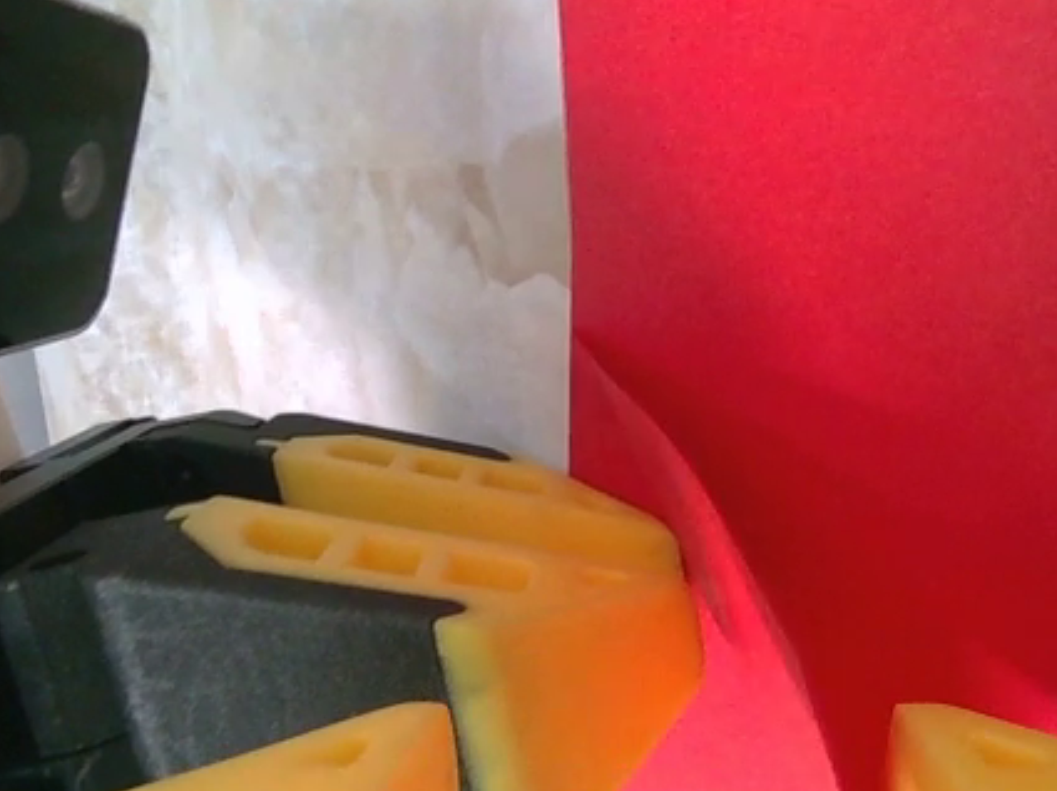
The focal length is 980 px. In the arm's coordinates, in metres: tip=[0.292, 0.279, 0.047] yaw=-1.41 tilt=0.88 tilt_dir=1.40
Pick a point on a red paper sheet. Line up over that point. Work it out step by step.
Red paper sheet: at (906, 33)
Going straight down, the gripper lands at: (903, 634)
Offset right in the picture ≈ -0.001 m
Offset up in the picture ≈ 0.069 m
Picture right, in the arm's axes = (cos(yaw), sin(yaw)) = (cos(-1.41), sin(-1.41)) = (0.160, -0.987)
Picture up, in the arm's axes = (-sin(yaw), cos(yaw)) = (0.987, 0.160)
Move = offset right * picture right + offset up * picture up = -0.001 * (0.160, -0.987) + 0.069 * (0.987, 0.160) = (0.068, 0.012) m
New position = tip + move = (0.292, 0.279) + (0.068, 0.012) = (0.360, 0.291) m
Distance to move = sqrt(0.068^2 + 0.012^2) = 0.069 m
Lined up before moving (within 0.02 m)? 0.069 >= 0.02, so no
